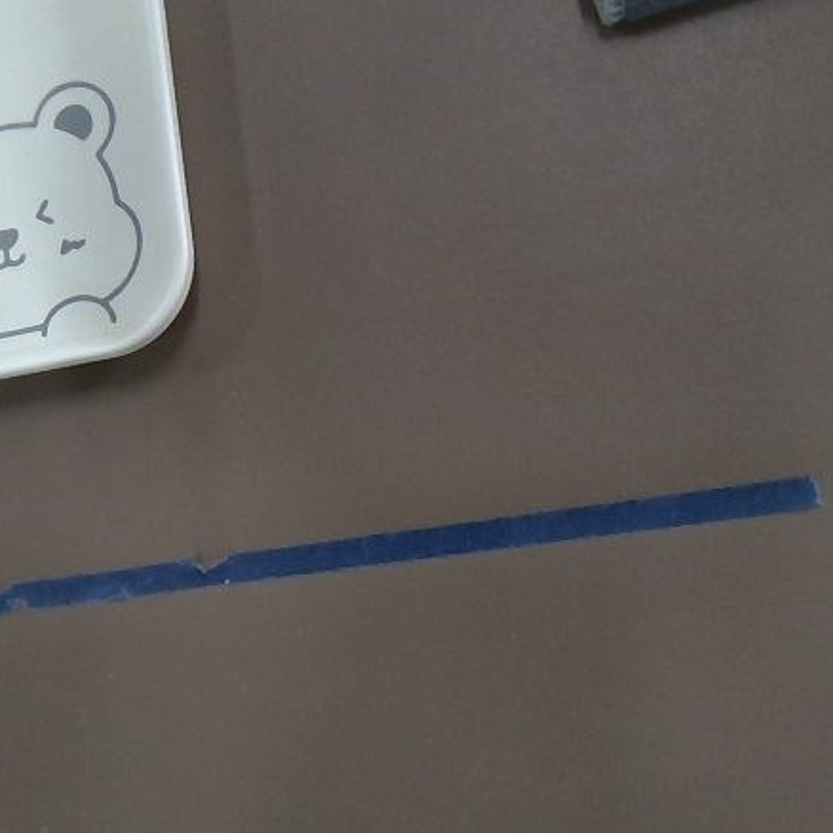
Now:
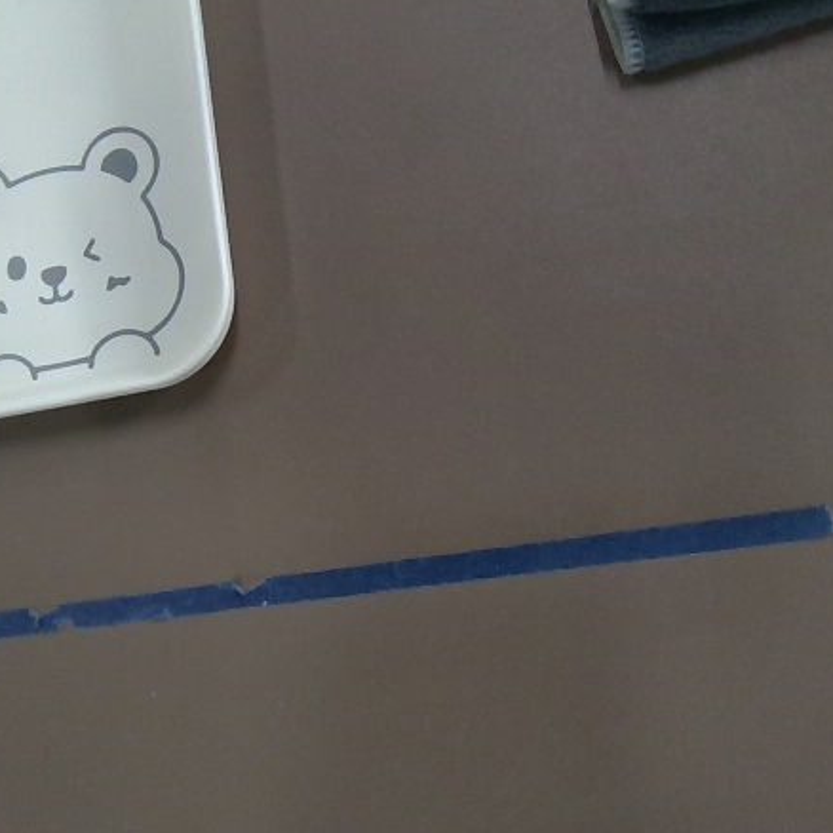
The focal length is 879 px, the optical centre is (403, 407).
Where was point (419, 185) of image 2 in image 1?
[388, 142]
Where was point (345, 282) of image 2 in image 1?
[310, 245]
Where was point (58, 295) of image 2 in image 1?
[9, 260]
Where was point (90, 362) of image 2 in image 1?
[43, 330]
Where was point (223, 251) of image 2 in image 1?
[182, 213]
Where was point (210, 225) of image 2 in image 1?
[168, 185]
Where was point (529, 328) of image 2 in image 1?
[503, 292]
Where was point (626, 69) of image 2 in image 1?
[606, 19]
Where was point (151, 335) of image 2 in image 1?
[107, 301]
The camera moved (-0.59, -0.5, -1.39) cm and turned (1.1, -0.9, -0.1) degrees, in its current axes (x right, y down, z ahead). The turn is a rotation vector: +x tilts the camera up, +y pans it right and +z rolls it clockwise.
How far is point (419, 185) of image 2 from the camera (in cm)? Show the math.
In image 1: (388, 142)
Lens distortion: small
Without the rotation = (388, 142) rotated by (-1.1, 0.9, 0.1) degrees = (402, 160)
Disparity in y = 160 − 185 = -25 px
Pixels from centre = 160 − 407 = -247 px
Depth = (focal length × move down − pixels from centre × move ahead) ÷ disparity = (879 × (-0.5) − (-247) × (-1.39)) ÷ (-25) = (-439.5 − 343.33) ÷ (-25) = -782.83 ÷ (-25) = 31.3 cm
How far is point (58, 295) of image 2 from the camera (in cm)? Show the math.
In image 1: (9, 260)
Lens distortion: small
Without the rotation = (9, 260) rotated by (-1.1, 0.9, 0.1) degrees = (27, 278)
Disparity in x = 27 − 58 = -31 px
Pixels from centre = 27 − 403 = -376 px
Depth = (focal length × move right − pixels from centre × move ahead) ÷ disparity = (879 × (-0.59) − (-376) × (-1.39)) ÷ (-31) = (-518.61 − 522.64) ÷ (-31) = -1041.25 ÷ (-31) = 33.6 cm
